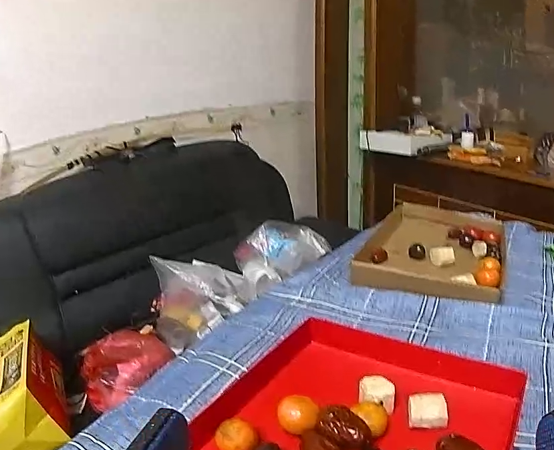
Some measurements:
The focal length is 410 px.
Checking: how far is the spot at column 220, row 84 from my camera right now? About 1.51 m
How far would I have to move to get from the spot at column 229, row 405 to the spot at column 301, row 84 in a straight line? About 1.63 m
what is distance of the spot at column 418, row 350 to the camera About 0.36 m
